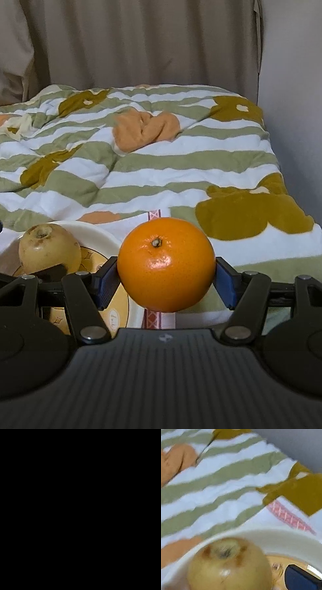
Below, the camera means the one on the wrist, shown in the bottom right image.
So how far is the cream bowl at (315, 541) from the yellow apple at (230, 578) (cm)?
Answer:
10.4 cm.
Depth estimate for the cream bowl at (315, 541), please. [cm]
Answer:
20.4 cm.
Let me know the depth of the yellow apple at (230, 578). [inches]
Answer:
5.7 in.
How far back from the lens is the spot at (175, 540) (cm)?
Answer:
45.4 cm.
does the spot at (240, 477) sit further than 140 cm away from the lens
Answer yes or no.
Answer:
No.
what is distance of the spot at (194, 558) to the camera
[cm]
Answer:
15.9 cm.
